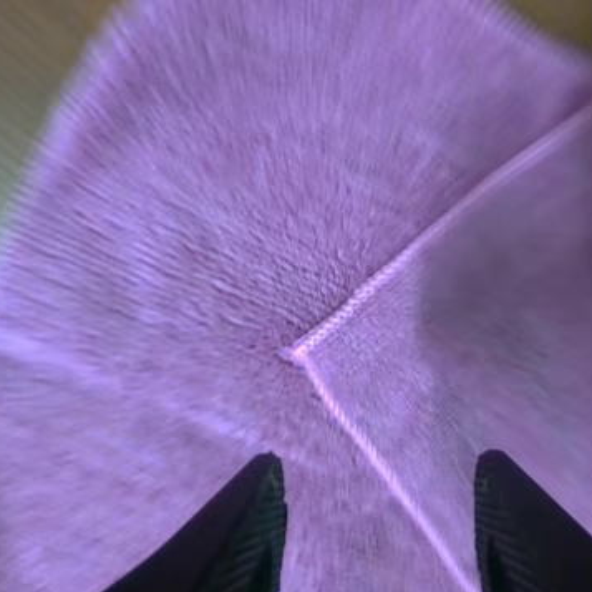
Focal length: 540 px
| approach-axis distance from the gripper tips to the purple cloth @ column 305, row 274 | 8.7 centimetres |
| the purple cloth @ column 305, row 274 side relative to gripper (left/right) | Left |
